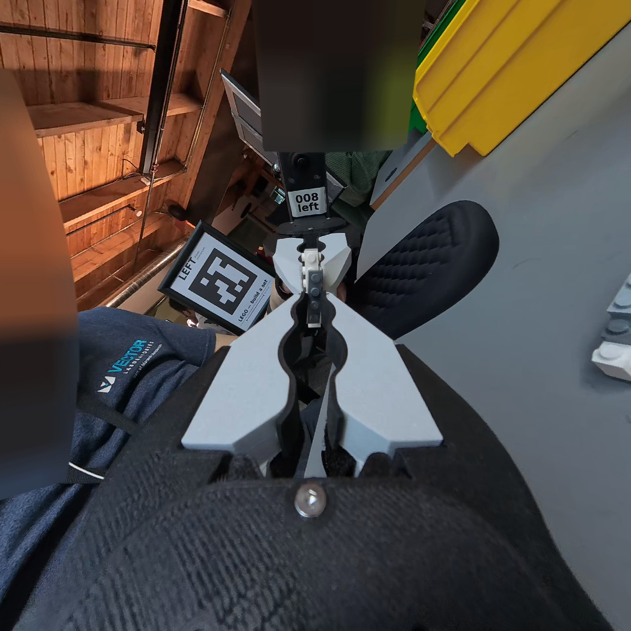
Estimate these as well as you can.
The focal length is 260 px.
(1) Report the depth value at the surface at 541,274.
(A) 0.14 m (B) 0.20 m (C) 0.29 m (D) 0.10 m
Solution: (A) 0.14 m
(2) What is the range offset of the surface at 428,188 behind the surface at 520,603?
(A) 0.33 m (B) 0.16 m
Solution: (A) 0.33 m
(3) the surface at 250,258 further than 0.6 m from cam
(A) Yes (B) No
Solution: (A) Yes
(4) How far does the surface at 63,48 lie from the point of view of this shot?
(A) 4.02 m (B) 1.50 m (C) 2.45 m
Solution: (C) 2.45 m
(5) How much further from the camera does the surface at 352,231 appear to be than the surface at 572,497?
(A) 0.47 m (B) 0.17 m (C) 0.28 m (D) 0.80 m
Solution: (B) 0.17 m
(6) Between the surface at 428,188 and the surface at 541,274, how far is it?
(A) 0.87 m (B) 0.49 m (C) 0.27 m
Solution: (C) 0.27 m
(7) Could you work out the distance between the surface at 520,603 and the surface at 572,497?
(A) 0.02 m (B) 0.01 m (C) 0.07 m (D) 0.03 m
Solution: (C) 0.07 m
